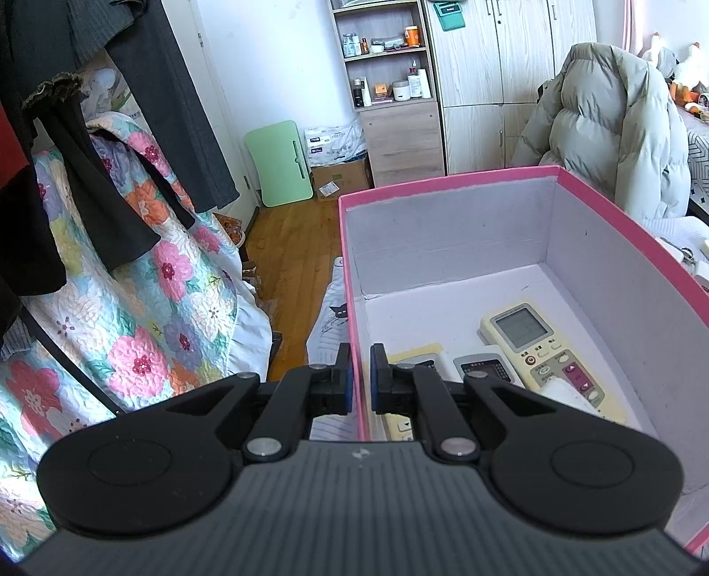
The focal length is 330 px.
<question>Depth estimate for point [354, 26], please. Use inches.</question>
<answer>62.1 in.</answer>
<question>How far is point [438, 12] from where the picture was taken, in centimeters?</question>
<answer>127.4 cm.</answer>
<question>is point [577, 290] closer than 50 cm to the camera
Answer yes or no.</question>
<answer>Yes.</answer>
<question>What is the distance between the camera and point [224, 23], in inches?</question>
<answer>60.8 in.</answer>
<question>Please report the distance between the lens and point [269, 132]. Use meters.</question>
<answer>2.042 m.</answer>
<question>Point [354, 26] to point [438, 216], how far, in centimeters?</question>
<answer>195.1 cm.</answer>
